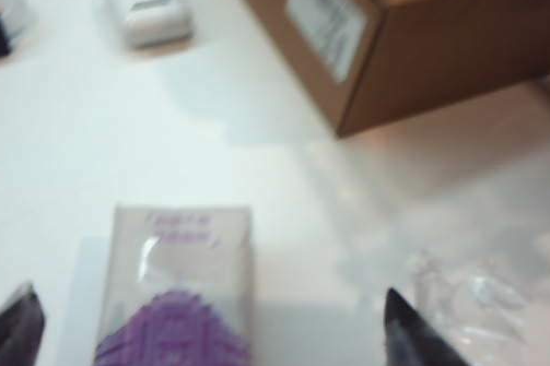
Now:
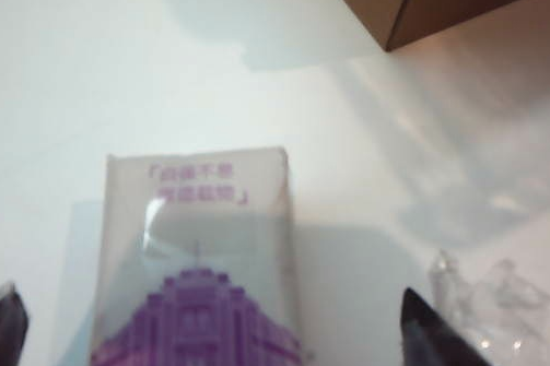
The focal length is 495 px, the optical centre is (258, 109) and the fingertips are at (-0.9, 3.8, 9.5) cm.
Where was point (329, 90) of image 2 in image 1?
[290, 165]
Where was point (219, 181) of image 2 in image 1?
[199, 229]
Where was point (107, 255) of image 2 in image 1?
[112, 275]
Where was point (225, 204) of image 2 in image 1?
[202, 245]
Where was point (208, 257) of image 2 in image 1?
[187, 282]
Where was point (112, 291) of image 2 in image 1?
[114, 302]
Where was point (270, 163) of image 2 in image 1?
[238, 218]
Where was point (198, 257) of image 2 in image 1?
[180, 281]
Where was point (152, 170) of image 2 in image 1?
[149, 217]
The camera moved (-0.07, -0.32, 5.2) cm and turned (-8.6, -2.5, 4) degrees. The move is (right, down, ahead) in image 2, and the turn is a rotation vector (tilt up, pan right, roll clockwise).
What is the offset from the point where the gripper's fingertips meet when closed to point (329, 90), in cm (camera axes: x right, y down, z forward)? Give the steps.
Match in image 1: (290, 165)
Lens distortion: small
Corrected for the turn = (290, 165) rotated by (8.6, 2.5, -4) degrees = (313, 87)
Disparity in x = 313 - 329 = -16 px
Pixels from centre = 313 - 258 = 55 px
Depth = (focal length * move right - pixels from centre * move ahead) / disparity = (495 * (-0.07) - 55 * 5.2) / (-16) = (-34.65 - 286) / (-16) = -320.65 / (-16) = 20.0 cm
Right of the camera = (x - centre x) * depth / focal length = (329 - 258) * 20.0 / 495 = 2.9 cm
Down from the camera = (y - centre y) * depth / focal length = (90 - 109) * 20.0 / 495 = -0.8 cm
From the fingertips = (right, down, depth) - fingertips = (2.9, -0.8, 20.0) - (-0.9, 3.8, 9.5) = (3.8, -4.6, 10.5) cm
Would the fingertips close on that exact spot? no
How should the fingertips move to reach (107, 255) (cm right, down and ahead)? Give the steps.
Match in image 1: (112, 275)
Lens distortion: small
Corrected for the turn = (112, 275) rotated by (8.6, 2.5, -4) degrees = (149, 203)
Disparity in y = 203 - 255 = -52 px
Pixels from centre = 203 - 109 = 94 px
Depth = (focal length * move down - pixels from centre * move ahead) / disparity = (495 * (-0.32) - 94 * 5.2) / (-52) = (-158.4 - 488.8) / (-52) = -647.2 / (-52) = 12.4 cm
Right of the camera = (x - centre x) * depth / focal length = (107 - 258) * 12.4 / 495 = -3.8 cm
Down from the camera = (y - centre y) * depth / focal length = (255 - 109) * 12.4 / 495 = 3.7 cm
From the fingertips = (right, down, depth) - fingertips = (-3.8, 3.7, 12.4) - (-0.9, 3.8, 9.5) = (-2.9, -0.1, 2.9) cm
Would the fingertips close on that exact spot? no
